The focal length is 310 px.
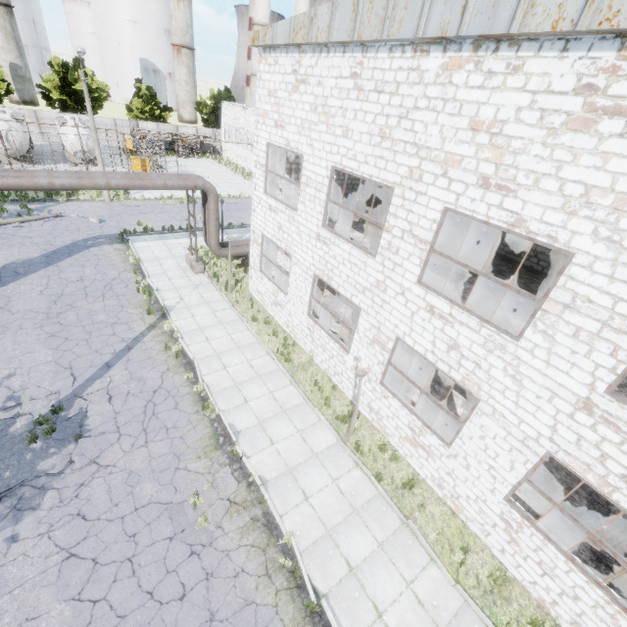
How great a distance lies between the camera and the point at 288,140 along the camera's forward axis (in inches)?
473

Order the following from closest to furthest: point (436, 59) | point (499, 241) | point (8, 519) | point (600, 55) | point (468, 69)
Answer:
1. point (600, 55)
2. point (468, 69)
3. point (436, 59)
4. point (8, 519)
5. point (499, 241)

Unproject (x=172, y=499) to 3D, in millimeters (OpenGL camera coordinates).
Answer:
(-3819, -5043, -8516)

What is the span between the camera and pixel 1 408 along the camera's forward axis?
998cm

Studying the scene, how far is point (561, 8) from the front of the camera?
196 inches

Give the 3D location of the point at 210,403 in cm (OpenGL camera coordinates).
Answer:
(-371, -322, -1125)

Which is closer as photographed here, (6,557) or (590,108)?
(590,108)

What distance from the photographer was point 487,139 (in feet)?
21.4

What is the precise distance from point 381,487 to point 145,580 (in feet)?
21.3

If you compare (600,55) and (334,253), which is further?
(334,253)

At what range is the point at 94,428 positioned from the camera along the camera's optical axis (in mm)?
9906

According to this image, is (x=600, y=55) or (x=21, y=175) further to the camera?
(x=21, y=175)

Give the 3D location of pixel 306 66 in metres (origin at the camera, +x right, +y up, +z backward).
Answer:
(-0.24, 8.17, -10.36)

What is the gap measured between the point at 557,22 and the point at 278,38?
353 inches

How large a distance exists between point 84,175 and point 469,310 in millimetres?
16979

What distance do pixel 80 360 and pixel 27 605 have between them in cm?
770

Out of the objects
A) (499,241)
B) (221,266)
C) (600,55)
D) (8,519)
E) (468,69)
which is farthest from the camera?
(221,266)

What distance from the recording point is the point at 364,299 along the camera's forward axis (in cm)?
1053

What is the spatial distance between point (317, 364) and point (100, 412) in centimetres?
810

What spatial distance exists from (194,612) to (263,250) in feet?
43.8

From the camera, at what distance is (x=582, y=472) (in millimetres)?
6449

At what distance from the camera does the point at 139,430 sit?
10.1 metres

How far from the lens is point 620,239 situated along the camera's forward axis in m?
5.24
